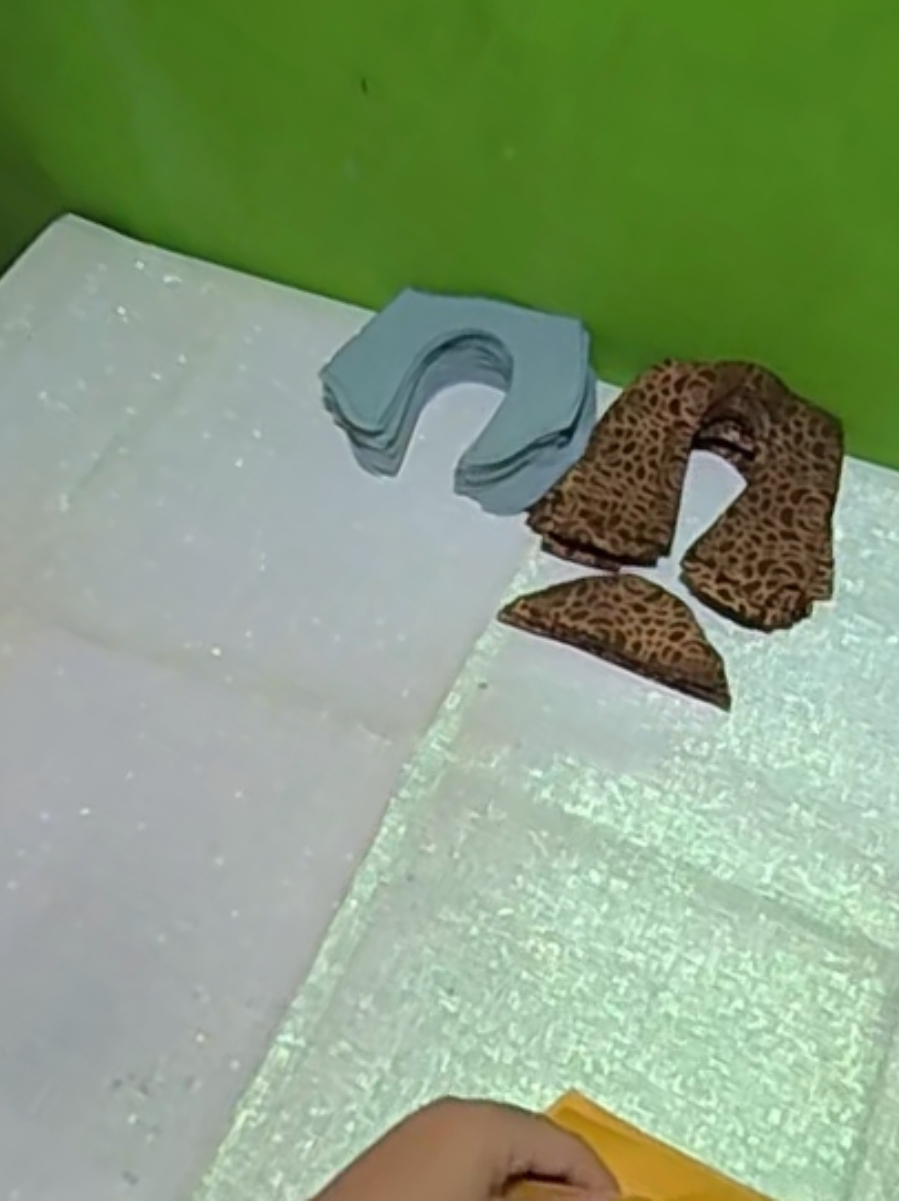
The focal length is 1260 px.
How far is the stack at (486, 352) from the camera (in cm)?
76.3
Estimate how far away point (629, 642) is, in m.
0.675
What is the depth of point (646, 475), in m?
0.697
